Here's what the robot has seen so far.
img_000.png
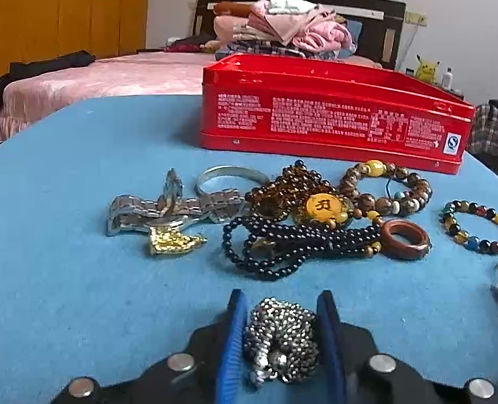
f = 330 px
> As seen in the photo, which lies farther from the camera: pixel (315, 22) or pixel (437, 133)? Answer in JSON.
{"result": "pixel (315, 22)"}
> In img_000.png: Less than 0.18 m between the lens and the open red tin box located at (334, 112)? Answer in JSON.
{"result": false}
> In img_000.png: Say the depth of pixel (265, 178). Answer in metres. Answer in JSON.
{"result_m": 0.226}
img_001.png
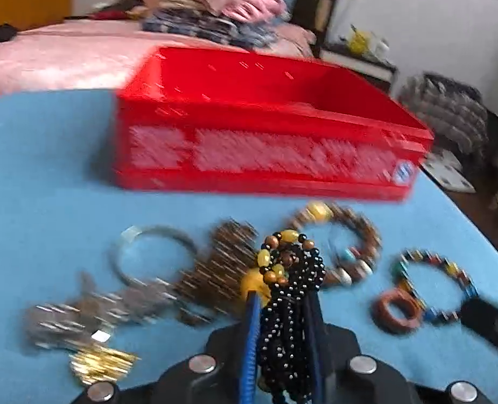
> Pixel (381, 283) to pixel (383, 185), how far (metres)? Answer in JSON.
{"result_m": 0.098}
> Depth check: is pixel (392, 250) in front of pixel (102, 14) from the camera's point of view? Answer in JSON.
{"result": true}
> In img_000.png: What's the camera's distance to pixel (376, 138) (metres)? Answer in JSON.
{"result_m": 0.261}
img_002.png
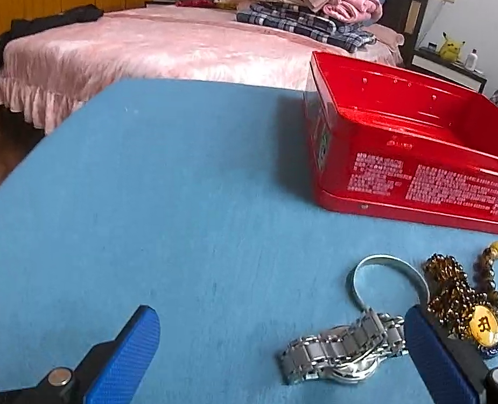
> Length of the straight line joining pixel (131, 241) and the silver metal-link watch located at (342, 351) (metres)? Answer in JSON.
{"result_m": 0.131}
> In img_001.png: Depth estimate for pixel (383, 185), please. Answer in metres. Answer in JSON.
{"result_m": 0.250}
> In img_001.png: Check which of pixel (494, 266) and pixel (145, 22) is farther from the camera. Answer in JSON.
{"result": "pixel (145, 22)"}
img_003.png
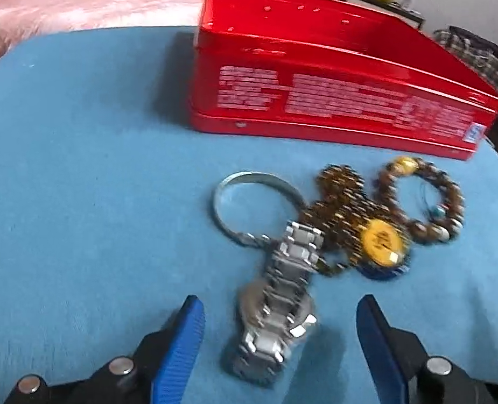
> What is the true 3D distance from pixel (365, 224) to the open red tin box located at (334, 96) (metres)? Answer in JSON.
{"result_m": 0.089}
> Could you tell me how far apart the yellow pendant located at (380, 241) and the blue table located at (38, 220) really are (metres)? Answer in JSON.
{"result_m": 0.172}
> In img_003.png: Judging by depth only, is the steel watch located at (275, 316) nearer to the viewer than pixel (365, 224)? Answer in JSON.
{"result": true}
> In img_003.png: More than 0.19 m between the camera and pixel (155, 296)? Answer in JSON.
{"result": false}
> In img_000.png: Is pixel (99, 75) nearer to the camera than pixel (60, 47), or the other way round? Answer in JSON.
{"result": "pixel (99, 75)"}
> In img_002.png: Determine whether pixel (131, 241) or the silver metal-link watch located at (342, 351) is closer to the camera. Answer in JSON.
{"result": "silver metal-link watch located at (342, 351)"}
